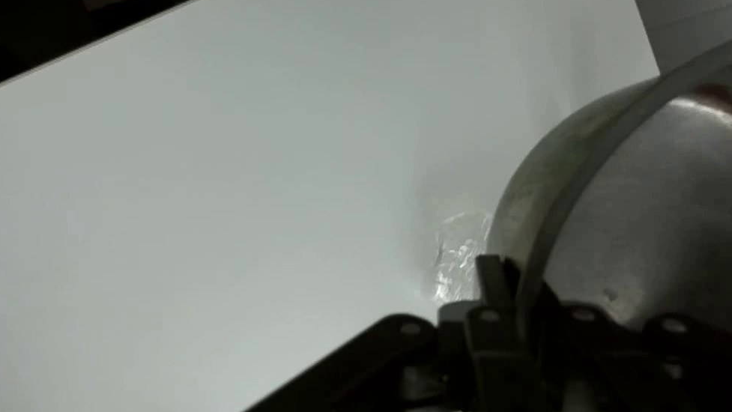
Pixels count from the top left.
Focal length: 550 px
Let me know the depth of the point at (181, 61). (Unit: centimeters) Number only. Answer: 36.2
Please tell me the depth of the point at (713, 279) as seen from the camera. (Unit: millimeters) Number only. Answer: 198
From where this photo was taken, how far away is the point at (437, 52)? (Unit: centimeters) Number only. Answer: 41.4
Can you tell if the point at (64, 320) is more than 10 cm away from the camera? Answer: Yes
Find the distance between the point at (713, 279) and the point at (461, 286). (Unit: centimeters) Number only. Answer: 22.9
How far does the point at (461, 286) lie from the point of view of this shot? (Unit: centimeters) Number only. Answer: 41.7
